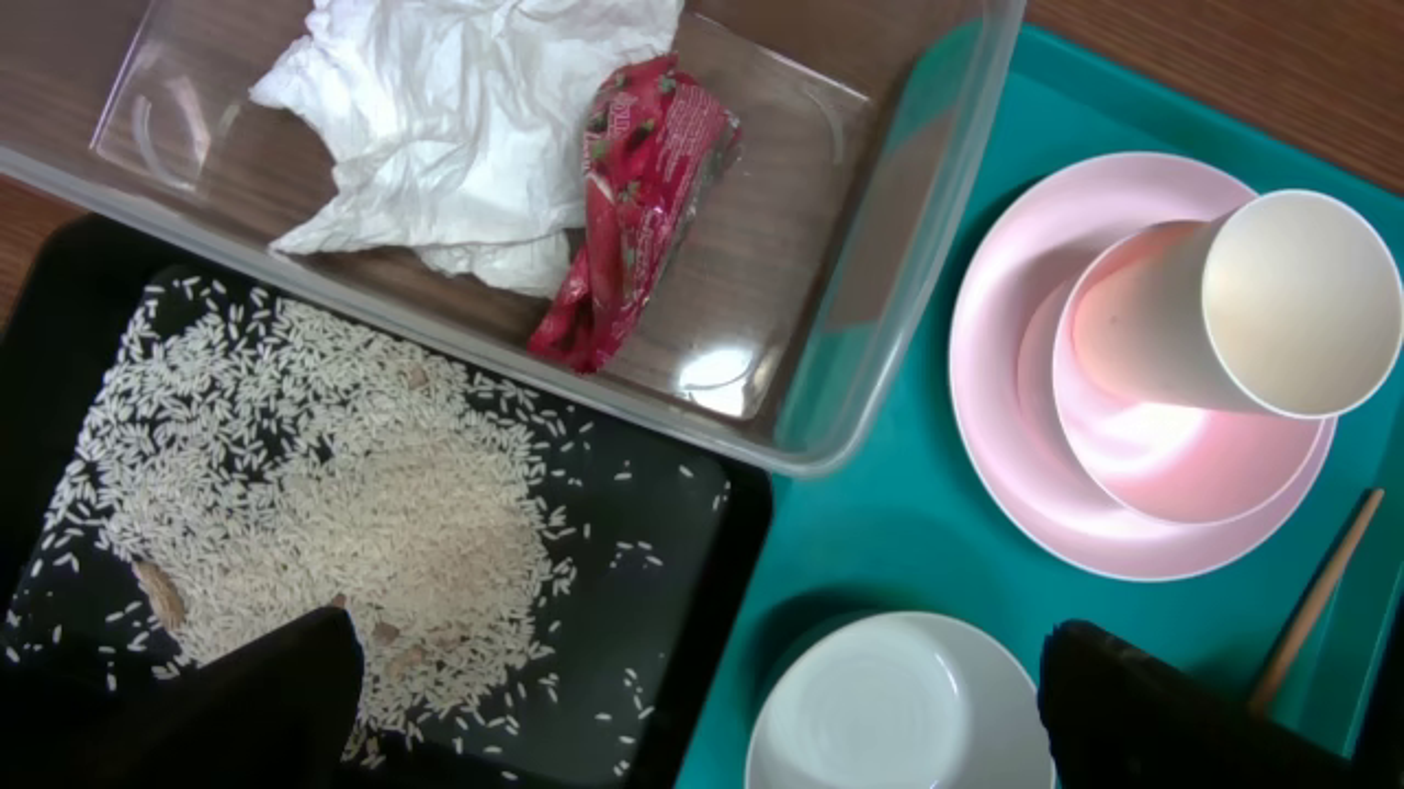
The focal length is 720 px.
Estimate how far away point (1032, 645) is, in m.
0.32
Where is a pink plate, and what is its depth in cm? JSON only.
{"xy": [1119, 193], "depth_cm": 32.3}
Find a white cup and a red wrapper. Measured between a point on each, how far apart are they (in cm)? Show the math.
White cup: pixel (1244, 321), depth ≈ 26.3 cm
Red wrapper: pixel (661, 130), depth ≈ 26.1 cm
Offset across the image ≈ 22.8 cm
Depth offset = 26.3 − 26.1 = 0.2 cm
Distance = √(offset across the image² + depth offset²) = √(22.8² + 0.2²) = 22.8 cm
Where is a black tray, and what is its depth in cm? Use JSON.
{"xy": [646, 621], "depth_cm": 30.0}
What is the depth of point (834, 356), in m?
0.25
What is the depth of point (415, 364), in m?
0.29
